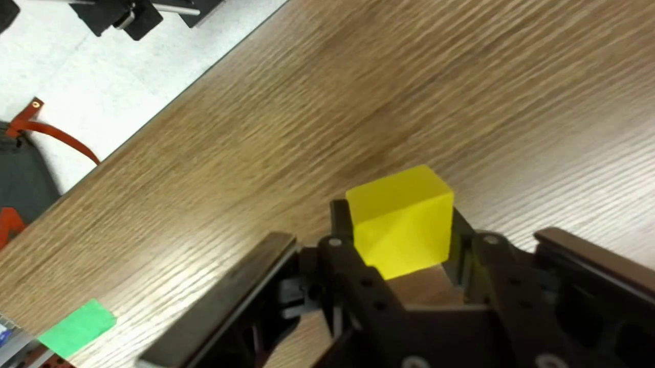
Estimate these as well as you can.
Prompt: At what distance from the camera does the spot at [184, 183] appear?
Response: 7.9 in.

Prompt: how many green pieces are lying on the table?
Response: There is one green piece on the table.

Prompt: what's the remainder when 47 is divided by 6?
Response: The remainder is 5.

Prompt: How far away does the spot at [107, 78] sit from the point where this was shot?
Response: 32.4 in.

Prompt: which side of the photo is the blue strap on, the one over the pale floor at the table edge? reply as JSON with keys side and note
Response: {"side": "left", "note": "the strap is orange-red, not blue"}

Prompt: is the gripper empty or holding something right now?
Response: holding something

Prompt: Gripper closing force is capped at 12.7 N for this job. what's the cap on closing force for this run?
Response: The closing force is capped at 12.7 N.

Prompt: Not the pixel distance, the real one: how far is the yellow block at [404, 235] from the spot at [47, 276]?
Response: 8.7 in.

